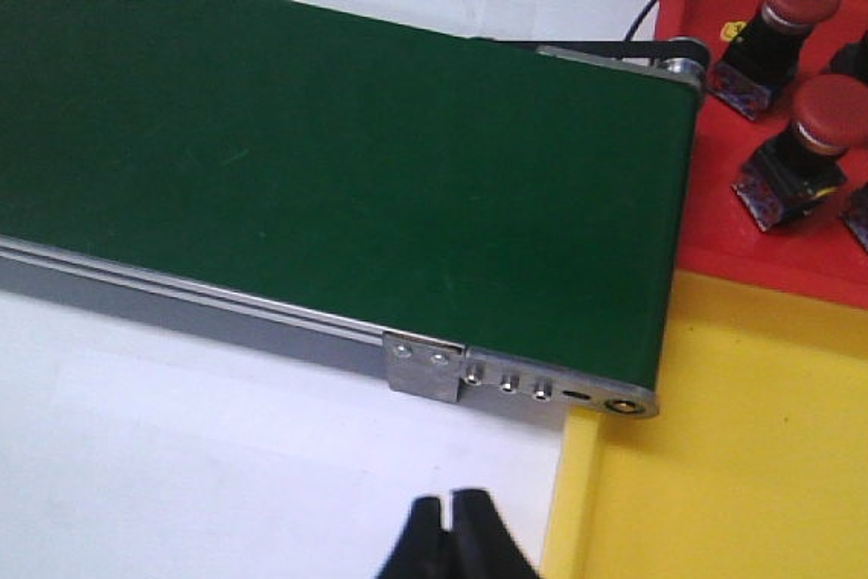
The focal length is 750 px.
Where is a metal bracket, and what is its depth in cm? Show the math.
Pixel: (424, 366)
Endpoints: (385, 358), (461, 375)
Apparent size = √((461 - 385)² + (375 - 358)²) = 78 px
True size ≈ 3.3 cm
Distance from the camera = focal length · true size / apparent size = 750 · 3.3 / 78 = 31.7 cm
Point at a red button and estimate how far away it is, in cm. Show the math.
Pixel: (836, 107)
Endpoints: (808, 81), (867, 139)
Apparent size = √((867 - 808)² + (139 - 81)²) = 83 px
True size ≈ 3.6 cm
Distance from the camera = focal length · true size / apparent size = 750 · 3.6 / 83 = 32.5 cm
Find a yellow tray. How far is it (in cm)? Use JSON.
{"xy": [742, 540], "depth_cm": 33.5}
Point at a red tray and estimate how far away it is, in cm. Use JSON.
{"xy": [812, 258], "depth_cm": 38.7}
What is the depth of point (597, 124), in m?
0.332
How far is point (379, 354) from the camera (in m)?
0.364
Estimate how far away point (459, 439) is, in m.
0.352
